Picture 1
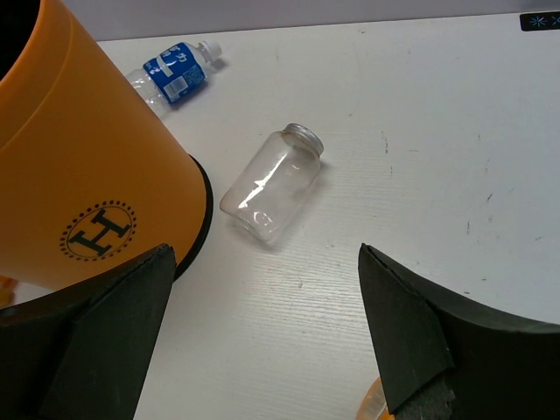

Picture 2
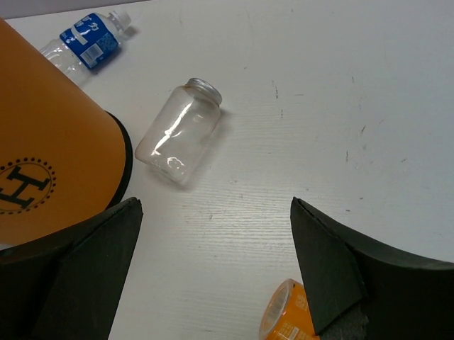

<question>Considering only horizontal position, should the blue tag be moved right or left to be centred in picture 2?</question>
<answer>Right.</answer>
